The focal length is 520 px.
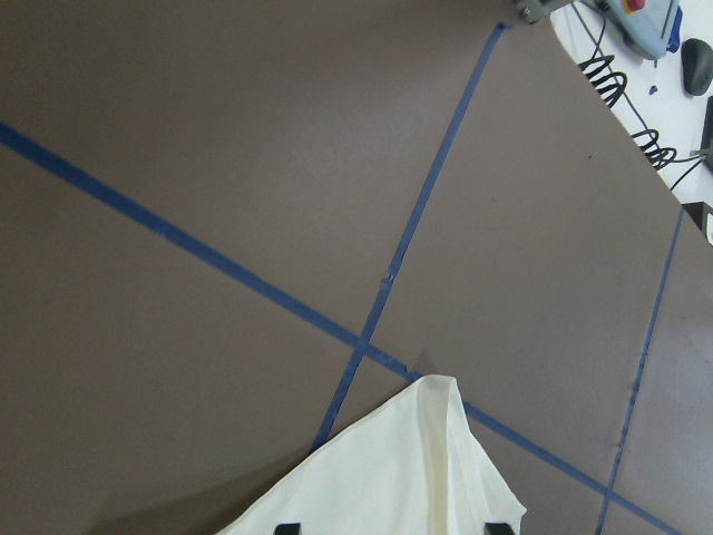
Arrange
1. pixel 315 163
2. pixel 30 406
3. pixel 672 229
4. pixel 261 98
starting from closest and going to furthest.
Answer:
pixel 30 406
pixel 261 98
pixel 315 163
pixel 672 229

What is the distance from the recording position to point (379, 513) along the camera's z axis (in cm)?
39.7

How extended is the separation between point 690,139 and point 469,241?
2.513ft

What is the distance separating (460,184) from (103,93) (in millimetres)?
291

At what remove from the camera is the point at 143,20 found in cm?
30.9

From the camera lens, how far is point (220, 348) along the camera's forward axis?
0.329 meters

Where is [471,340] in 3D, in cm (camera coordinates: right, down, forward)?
(10.2, 6.3, 46.3)

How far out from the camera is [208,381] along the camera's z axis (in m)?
0.325

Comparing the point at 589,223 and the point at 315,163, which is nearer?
the point at 315,163

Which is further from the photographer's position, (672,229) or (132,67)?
(672,229)

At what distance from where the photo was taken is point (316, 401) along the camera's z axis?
1.211 ft

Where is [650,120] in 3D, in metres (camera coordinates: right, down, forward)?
(0.502, -0.256, 0.886)

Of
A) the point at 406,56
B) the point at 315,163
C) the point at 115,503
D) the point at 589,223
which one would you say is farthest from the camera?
the point at 589,223

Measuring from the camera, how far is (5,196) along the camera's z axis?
10.47 inches

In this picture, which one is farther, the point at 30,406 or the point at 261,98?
the point at 261,98

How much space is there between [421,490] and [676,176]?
789 mm

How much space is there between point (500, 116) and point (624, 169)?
22.8 centimetres

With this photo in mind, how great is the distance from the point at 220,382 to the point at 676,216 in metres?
0.656

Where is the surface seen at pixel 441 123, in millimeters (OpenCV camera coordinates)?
(73, -128, 450)

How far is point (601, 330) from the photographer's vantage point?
23.05 inches

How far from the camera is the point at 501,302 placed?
1.605 ft

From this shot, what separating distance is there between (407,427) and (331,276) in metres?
0.138

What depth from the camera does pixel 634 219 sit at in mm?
636
